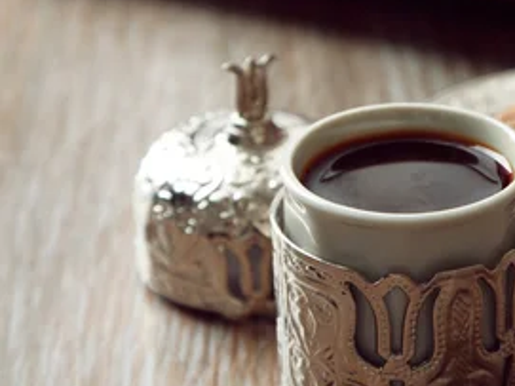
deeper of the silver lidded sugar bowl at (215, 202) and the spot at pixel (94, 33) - the spot at pixel (94, 33)
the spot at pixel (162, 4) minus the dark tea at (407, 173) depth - 8.9 inches
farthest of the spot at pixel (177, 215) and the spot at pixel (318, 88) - the spot at pixel (318, 88)
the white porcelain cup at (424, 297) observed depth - 23.2 inches
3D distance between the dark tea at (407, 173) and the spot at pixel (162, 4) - 9.5 inches
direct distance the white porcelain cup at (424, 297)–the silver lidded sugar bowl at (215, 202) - 3.3 inches
